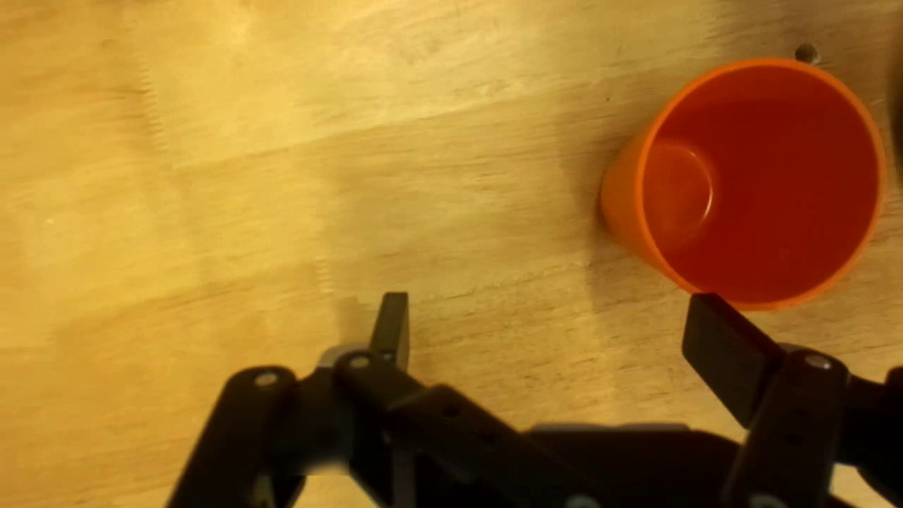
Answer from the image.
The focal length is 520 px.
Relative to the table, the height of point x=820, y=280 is 8 cm.
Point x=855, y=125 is 8 cm above the table.
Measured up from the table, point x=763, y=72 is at 8 cm.
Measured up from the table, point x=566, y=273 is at 0 cm.
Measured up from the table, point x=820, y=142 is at 7 cm.
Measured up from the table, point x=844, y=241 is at 8 cm.
